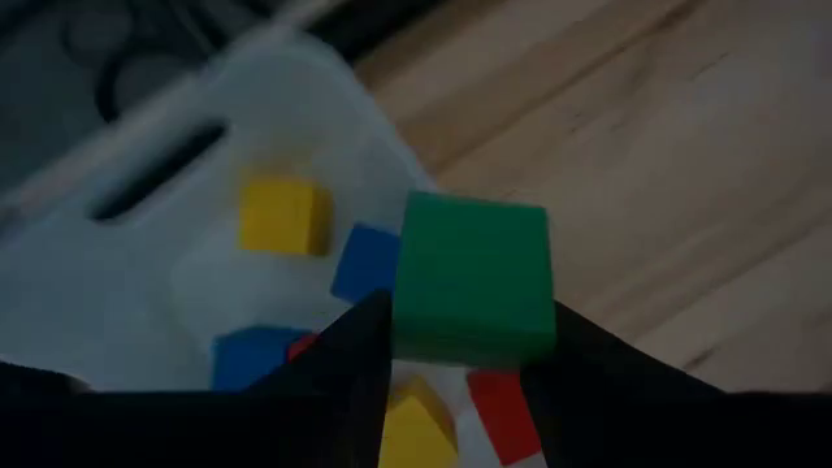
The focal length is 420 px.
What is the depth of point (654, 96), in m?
0.194
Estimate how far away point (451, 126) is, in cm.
20.1
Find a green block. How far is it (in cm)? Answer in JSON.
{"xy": [472, 297], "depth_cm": 7.8}
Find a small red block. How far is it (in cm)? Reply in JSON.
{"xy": [515, 421], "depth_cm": 16.1}
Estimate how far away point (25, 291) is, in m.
0.140
